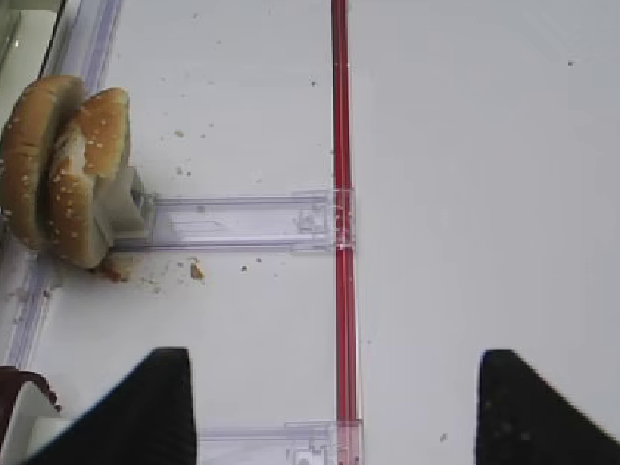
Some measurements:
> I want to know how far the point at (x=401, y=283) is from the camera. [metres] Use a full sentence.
In camera coordinates, the point at (x=401, y=283) has a depth of 0.382 metres.
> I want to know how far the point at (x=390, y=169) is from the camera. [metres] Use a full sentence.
In camera coordinates, the point at (x=390, y=169) has a depth of 0.426 metres.
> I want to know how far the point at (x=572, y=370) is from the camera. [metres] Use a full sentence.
In camera coordinates, the point at (x=572, y=370) has a depth of 0.351 metres.
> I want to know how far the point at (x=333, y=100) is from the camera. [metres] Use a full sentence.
In camera coordinates, the point at (x=333, y=100) has a depth of 0.459 metres.
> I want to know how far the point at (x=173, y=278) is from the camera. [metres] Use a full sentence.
In camera coordinates, the point at (x=173, y=278) has a depth of 0.390 metres.
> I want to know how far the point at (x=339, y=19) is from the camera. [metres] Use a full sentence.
In camera coordinates, the point at (x=339, y=19) has a depth of 0.502 metres.
